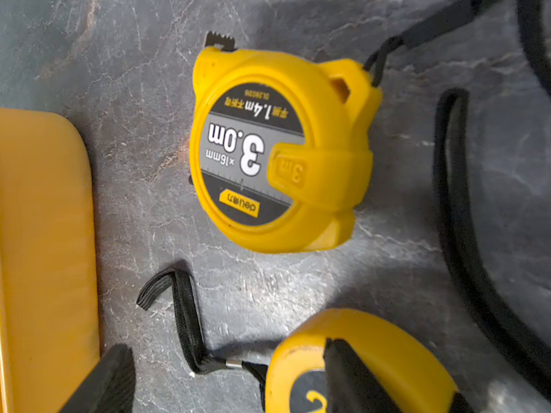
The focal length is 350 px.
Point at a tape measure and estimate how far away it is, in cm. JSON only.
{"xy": [280, 154], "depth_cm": 9.7}
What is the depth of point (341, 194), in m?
0.09
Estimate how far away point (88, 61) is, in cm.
22.4
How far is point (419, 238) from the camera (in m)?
0.11
